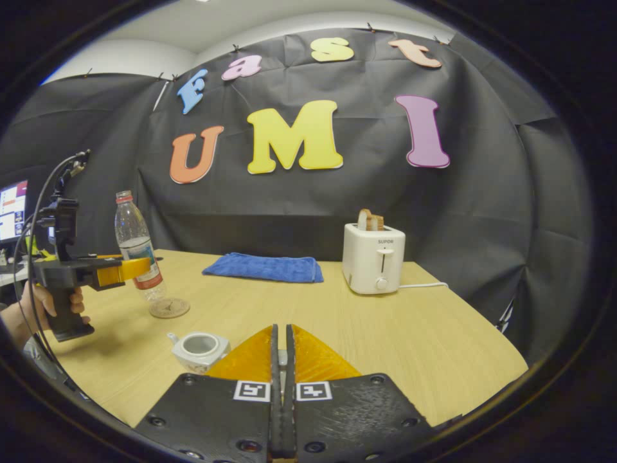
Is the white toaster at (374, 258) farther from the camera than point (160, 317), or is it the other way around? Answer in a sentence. The more distant is the white toaster at (374, 258).
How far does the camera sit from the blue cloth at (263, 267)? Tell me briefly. About 60.0 centimetres.
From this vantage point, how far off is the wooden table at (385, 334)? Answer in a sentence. I'd estimate 29.3 centimetres.
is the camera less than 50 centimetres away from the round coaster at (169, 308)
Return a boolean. true
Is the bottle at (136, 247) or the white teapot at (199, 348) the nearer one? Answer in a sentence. The white teapot sits closer.
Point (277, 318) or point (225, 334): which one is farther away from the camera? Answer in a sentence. Point (277, 318), it's more distant.
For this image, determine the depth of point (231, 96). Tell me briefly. Depth: 74.3 centimetres.
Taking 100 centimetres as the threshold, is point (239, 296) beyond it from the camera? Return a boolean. false
